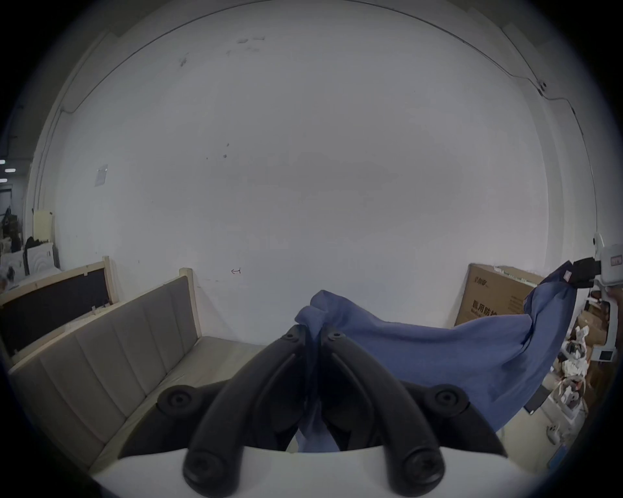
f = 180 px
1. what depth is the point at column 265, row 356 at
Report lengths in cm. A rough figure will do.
7
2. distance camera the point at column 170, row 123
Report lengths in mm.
715
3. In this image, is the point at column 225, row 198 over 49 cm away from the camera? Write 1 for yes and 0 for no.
1
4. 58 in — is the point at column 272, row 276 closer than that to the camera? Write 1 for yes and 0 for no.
1
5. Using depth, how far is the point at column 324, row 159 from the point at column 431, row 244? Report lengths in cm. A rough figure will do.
66
